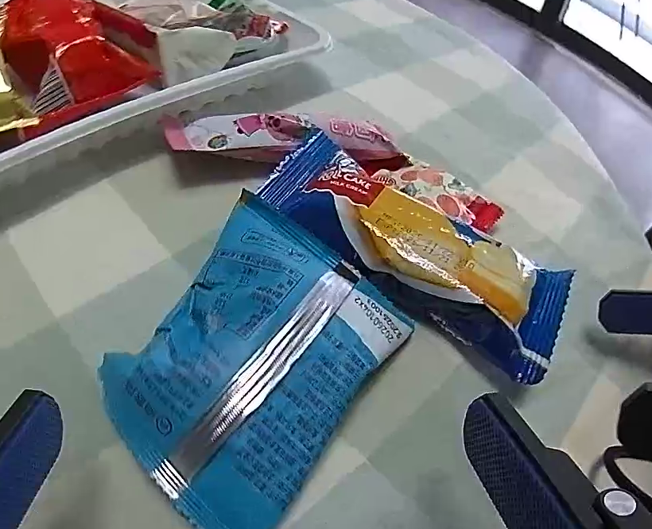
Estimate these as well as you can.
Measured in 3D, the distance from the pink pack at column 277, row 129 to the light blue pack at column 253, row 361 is 13.0 cm.
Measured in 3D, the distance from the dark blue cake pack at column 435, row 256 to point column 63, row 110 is 20.6 cm.
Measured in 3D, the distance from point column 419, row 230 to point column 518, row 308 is 5.4 cm.
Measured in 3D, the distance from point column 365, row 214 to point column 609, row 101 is 221.3 cm.
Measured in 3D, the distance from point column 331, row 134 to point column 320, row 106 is 6.4 cm.
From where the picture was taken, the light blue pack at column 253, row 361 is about 16.2 cm away.
